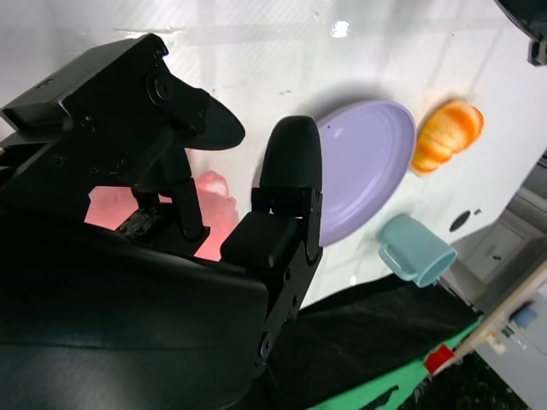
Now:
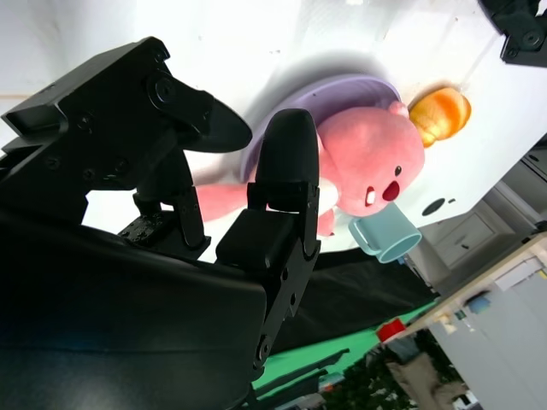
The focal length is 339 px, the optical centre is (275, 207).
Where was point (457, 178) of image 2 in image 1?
[479, 189]
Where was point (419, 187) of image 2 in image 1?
[442, 202]
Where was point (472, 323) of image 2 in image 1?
[522, 339]
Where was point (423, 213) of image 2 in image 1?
[451, 229]
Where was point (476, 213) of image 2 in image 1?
[501, 222]
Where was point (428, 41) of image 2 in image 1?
[429, 59]
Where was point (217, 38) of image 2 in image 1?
[230, 88]
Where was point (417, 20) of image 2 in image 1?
[416, 42]
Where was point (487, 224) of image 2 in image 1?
[515, 231]
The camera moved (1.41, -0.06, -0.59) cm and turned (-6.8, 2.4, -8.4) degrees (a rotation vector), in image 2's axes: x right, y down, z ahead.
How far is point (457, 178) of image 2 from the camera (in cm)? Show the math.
In image 1: (479, 189)
Lens distortion: small
Corrected for the turn = (479, 189) rotated by (6.8, -2.4, 8.4) degrees = (465, 178)
Parallax in x = 465 − 457 = 8 px, too small to triangulate
Estimated depth ≈ 67.1 cm
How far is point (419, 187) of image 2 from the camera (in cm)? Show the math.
In image 1: (442, 202)
Lens distortion: small
Corrected for the turn = (442, 202) rotated by (6.8, -2.4, 8.4) degrees = (427, 185)
Parallax in x = 427 − 419 = 8 px, too small to triangulate
Estimated depth ≈ 61.9 cm
